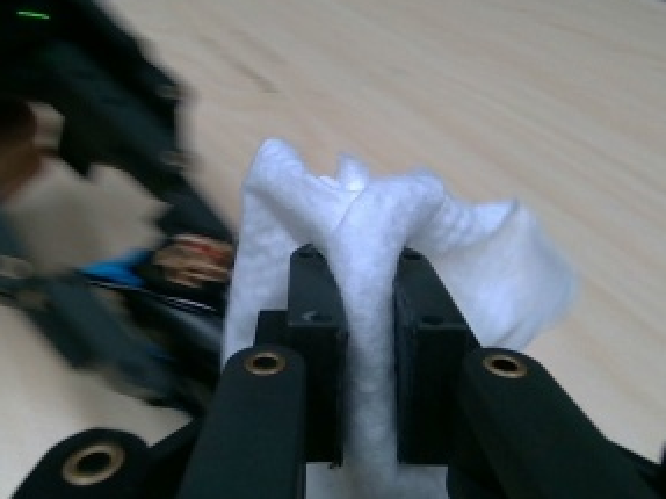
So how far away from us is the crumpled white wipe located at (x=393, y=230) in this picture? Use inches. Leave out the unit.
3.7

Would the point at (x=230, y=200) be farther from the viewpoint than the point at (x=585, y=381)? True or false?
True

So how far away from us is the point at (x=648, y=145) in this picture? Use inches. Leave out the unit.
11.1

